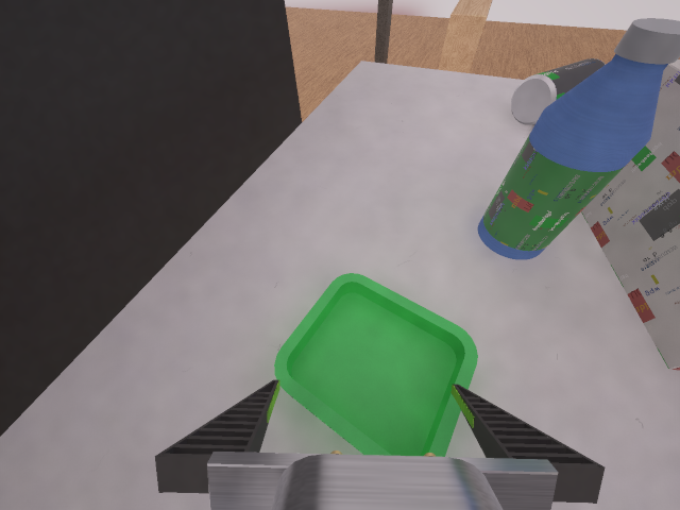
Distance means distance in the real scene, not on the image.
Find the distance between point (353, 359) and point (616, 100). 23.9cm
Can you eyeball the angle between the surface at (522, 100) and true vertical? 0 deg
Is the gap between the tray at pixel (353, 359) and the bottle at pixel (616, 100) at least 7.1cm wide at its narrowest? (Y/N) Y
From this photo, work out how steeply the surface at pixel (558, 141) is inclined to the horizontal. 90 deg
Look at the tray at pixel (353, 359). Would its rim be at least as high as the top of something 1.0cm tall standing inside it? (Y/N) Y
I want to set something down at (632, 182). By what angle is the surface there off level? 90 deg
